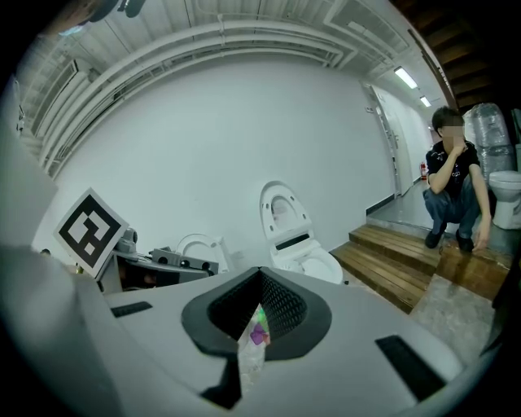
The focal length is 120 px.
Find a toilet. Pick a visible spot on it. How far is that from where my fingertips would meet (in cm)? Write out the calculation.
Where the fingertips would meet: pixel (252, 265), depth ≈ 10.7 cm
Toilet: pixel (303, 254), depth ≈ 90.2 cm
Ahead = object depth - fingertip depth = 90.2 - 10.7 = 79.5 cm
Right of the fingertips ≈ 34.2 cm
Down from the fingertips ≈ 31.2 cm
Distance = √(ahead² + right² + down²) = √(79.5² + 34.2² + 31.2²) = 92.0 cm
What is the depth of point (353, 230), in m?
1.314
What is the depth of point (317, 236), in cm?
124.4
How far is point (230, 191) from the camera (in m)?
1.060
